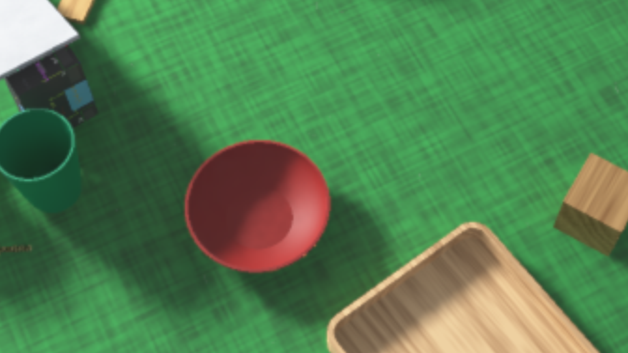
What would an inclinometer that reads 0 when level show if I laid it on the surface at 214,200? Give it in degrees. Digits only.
33

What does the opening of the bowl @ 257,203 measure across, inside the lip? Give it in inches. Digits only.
4.5

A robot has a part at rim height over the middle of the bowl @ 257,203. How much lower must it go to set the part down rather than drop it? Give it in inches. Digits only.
1.1

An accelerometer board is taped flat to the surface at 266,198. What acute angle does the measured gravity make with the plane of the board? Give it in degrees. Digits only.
89

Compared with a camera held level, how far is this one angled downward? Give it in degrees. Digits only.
64

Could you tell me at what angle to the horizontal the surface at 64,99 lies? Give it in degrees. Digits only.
90

